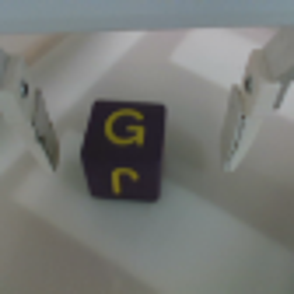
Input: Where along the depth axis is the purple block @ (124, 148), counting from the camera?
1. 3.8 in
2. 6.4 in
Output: 2
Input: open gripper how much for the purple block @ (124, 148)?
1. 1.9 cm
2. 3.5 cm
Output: 2
